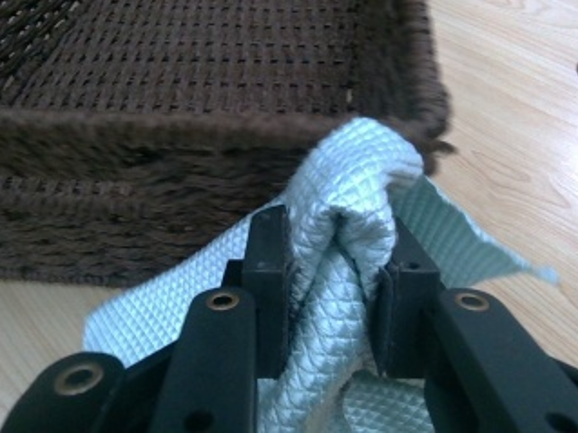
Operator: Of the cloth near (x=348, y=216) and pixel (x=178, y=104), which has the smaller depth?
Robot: cloth near (x=348, y=216)
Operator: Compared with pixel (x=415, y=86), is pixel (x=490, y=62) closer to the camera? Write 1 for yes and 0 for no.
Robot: 0
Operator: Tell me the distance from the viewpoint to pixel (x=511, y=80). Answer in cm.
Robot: 28.4
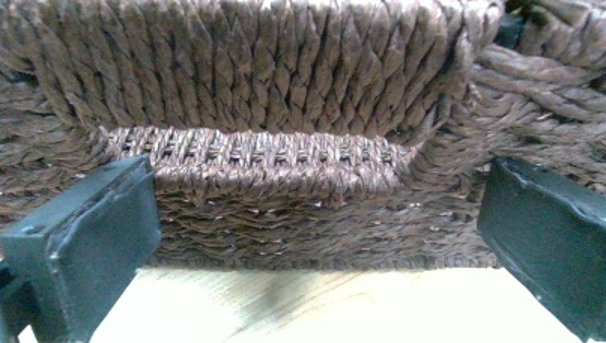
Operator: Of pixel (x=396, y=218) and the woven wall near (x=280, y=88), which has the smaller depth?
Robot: woven wall near (x=280, y=88)
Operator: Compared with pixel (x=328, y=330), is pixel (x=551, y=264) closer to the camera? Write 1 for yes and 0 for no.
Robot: 1
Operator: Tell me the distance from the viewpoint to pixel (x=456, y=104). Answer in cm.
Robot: 7.1
